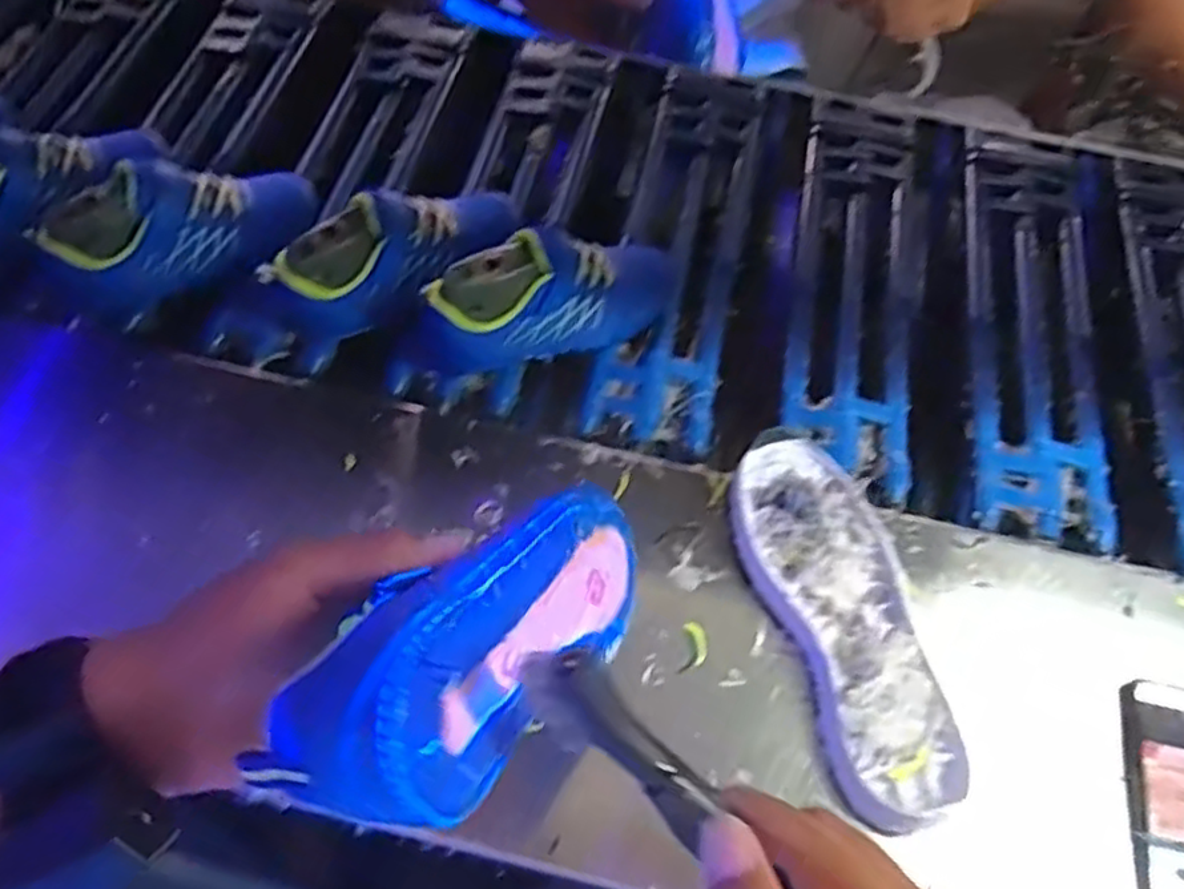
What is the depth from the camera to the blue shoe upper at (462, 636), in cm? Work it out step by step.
Edges: (607, 491), (322, 809)
Actual span parallel to the image plane ≈ 15.1 cm
Span in the image = √((607 - 322)² + (809 - 491)²) = 427 px
Focal length ≈ 830 px
Distance from the camera = focal length · actual span / span in the image = 830 · 15.1 / 427 = 29.4 cm
